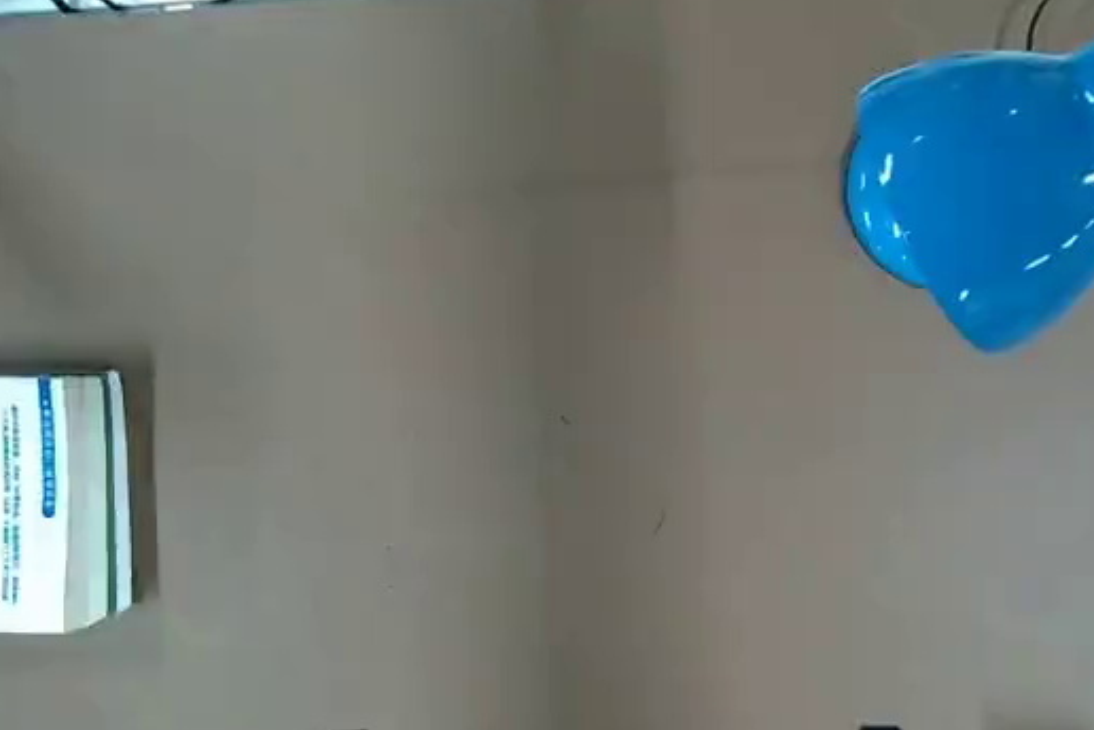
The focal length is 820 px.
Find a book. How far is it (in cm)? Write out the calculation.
Pixel: (60, 531)
Edge pixels: (60, 374), (60, 631)
Apparent span = 631 - 374 = 257 px
Physical span ~ 16.7 cm
Depth = focal length * physical span / apparent span = 820 * 16.7 / 257 = 53.3 cm
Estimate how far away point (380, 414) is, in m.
0.58
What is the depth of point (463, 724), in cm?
58.7
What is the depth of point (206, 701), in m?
0.59
